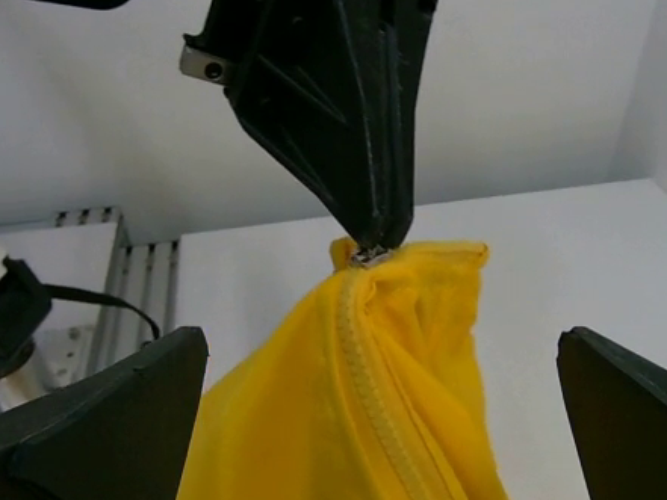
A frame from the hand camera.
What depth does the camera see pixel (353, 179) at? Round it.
18 centimeters
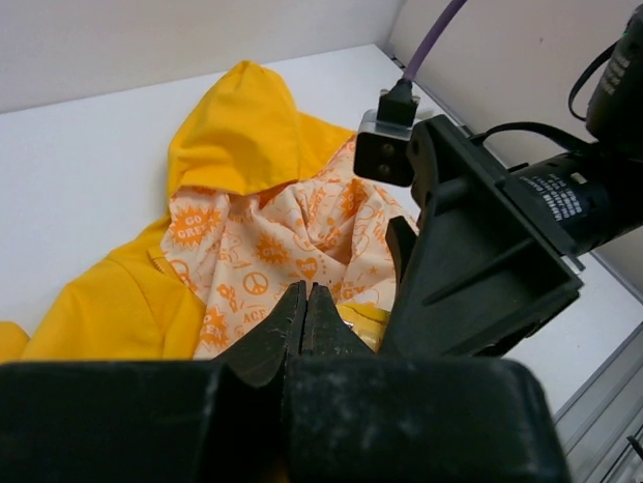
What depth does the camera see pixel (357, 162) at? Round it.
27 centimeters
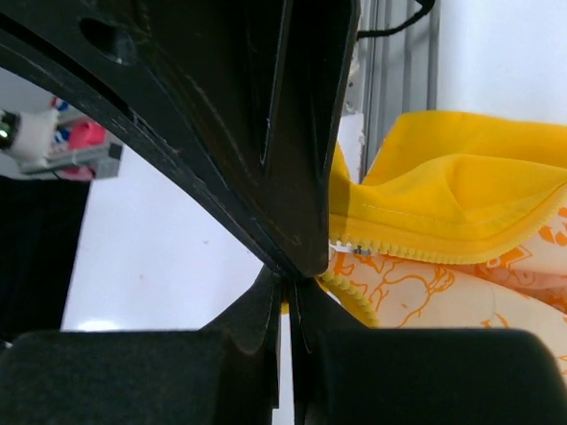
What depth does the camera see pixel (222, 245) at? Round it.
54 centimeters
